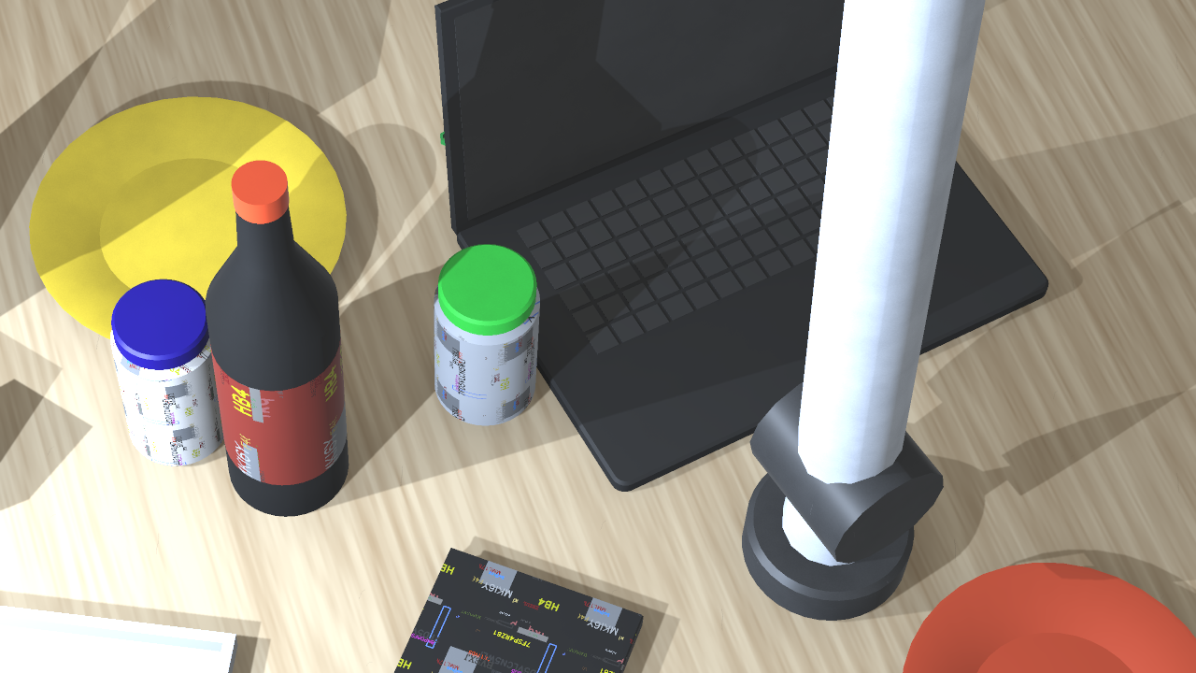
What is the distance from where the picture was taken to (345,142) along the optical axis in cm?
174.6

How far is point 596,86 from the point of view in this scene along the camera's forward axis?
1.66 meters

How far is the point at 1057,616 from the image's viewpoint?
1.56 metres

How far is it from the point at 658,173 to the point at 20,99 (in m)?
0.45

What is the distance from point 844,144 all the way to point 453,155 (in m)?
0.49

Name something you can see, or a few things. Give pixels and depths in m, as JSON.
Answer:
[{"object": "bottle", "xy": [277, 356], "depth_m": 1.429}, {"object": "jar", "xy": [486, 335], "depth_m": 1.536}]

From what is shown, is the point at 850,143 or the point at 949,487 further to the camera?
the point at 949,487

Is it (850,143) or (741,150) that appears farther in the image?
(741,150)

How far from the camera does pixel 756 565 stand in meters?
1.56

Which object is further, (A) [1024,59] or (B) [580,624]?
(A) [1024,59]

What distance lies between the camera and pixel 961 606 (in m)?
1.56

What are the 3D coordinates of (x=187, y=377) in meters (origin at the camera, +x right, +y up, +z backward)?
(-0.246, -0.024, -1.514)

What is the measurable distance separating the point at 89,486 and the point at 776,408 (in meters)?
0.44

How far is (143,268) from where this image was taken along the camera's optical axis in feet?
5.50

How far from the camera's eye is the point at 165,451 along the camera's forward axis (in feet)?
5.18

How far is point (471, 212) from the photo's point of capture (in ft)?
5.53

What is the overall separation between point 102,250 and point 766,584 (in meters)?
0.50

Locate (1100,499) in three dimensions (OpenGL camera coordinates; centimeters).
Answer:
(32.2, -10.5, -162.1)
